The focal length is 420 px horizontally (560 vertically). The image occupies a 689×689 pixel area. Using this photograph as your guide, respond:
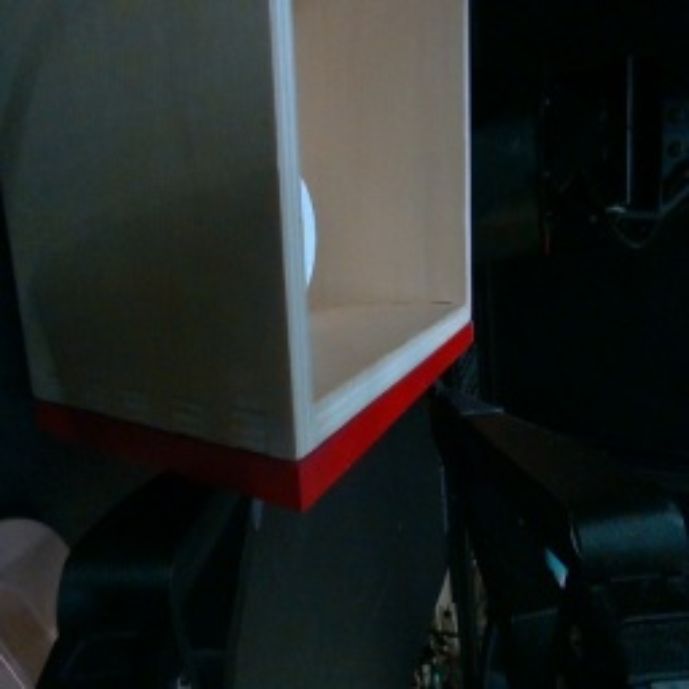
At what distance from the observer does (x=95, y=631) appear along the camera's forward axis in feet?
0.224

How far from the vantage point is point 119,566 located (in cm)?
6.9

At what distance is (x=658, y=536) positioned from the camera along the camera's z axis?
0.237ft

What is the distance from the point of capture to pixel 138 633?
68 millimetres

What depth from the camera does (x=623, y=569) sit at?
0.072m

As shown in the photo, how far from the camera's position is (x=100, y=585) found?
6.8 centimetres

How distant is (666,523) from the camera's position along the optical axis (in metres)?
0.073

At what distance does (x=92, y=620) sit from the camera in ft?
0.223
